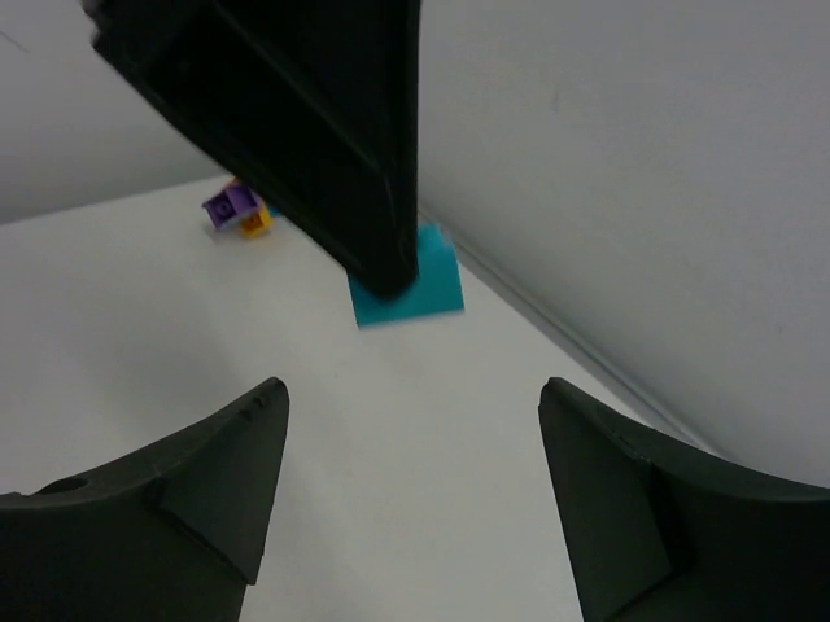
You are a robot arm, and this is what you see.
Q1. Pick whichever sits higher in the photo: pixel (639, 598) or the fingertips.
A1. In the photo, the fingertips appear higher than pixel (639, 598).

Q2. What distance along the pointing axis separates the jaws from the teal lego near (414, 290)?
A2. Close to 1.9 cm.

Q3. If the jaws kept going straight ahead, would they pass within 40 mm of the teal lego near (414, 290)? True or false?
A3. true

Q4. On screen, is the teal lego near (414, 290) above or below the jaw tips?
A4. In the photo, the teal lego near (414, 290) is above the jaw tips.

